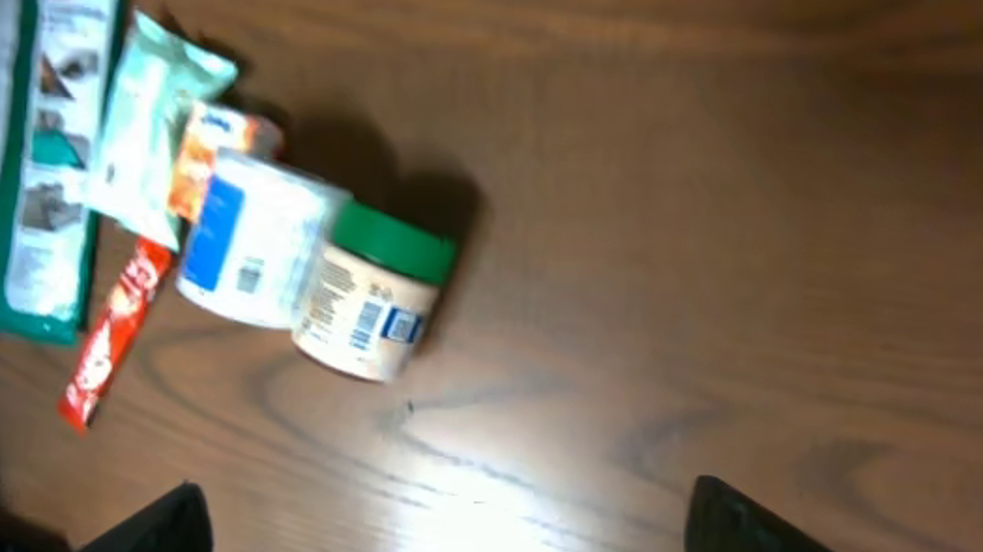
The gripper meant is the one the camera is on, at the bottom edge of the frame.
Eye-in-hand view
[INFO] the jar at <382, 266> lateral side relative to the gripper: left
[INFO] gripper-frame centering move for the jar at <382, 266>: 2.9 centimetres left / 3.4 centimetres down
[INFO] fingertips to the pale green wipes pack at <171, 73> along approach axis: 33.3 centimetres
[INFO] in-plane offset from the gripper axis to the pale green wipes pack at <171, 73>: 17.0 centimetres left / 5.0 centimetres up
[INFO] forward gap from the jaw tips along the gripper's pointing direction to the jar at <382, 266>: 21.2 centimetres
